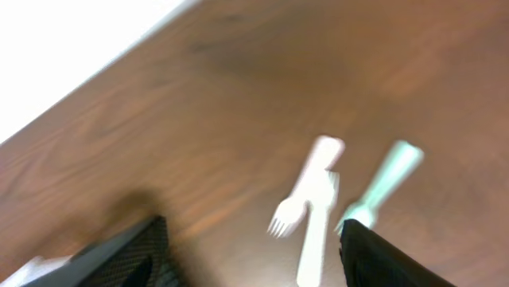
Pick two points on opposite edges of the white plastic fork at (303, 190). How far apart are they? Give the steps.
Actual size ≈ 16.5 cm
Opposite edges: (277, 237), (333, 138)
Size in the image = √((333 - 277)² + (237 - 138)²) = 114 px
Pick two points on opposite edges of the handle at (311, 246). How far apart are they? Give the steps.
Actual size ≈ 2.8 cm
Opposite edges: (303, 246), (324, 248)
Size in the image = √((324 - 303)² + (248 - 246)²) = 21 px
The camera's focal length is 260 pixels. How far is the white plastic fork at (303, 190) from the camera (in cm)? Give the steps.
Depth = focal length · actual size / size in the image = 260 · 16.5 / 114 = 37.6 cm
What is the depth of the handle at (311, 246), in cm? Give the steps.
Depth = focal length · actual size / size in the image = 260 · 2.8 / 21 = 34.7 cm
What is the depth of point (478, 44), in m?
0.368
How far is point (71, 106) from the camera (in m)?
0.472
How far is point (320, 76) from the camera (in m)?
0.400
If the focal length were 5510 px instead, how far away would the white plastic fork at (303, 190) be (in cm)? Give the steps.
Depth = focal length · actual size / size in the image = 5510 · 16.5 / 114 = 797.5 cm
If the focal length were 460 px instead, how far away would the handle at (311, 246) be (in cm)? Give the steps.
Depth = focal length · actual size / size in the image = 460 · 2.8 / 21 = 61.3 cm
